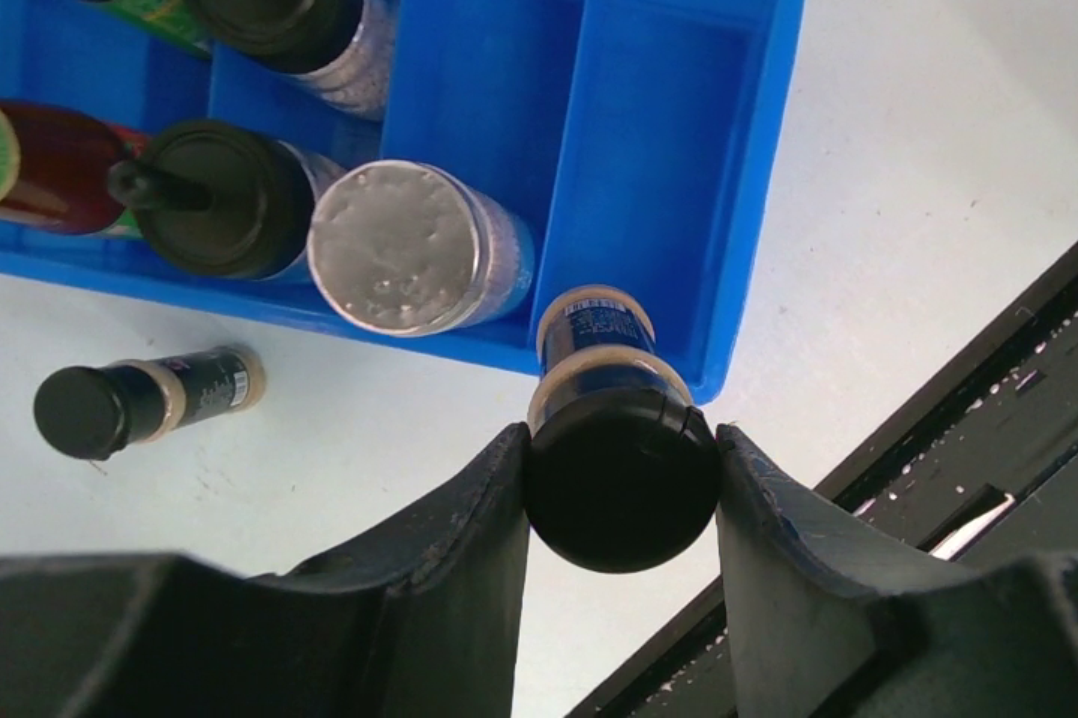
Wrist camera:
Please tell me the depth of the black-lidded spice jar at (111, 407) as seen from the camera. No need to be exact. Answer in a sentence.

The black-lidded spice jar at (111, 407) is at a depth of 11 in.

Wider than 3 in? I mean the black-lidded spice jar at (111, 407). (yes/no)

No.

